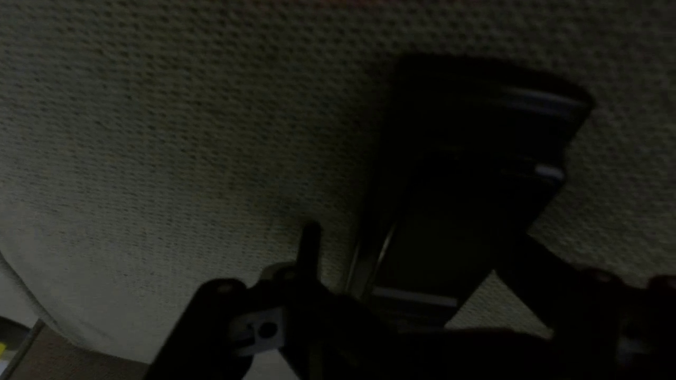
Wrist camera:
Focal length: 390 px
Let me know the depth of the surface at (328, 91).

Around 4.4in.

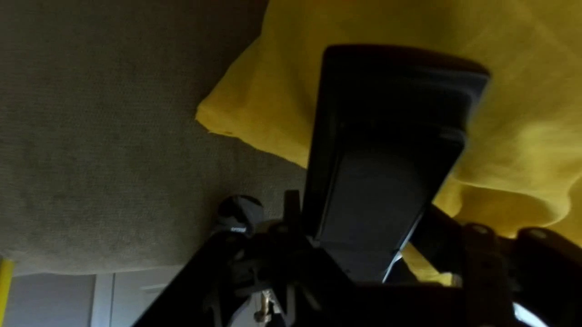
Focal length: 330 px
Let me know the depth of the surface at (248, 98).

Around 9.7in.

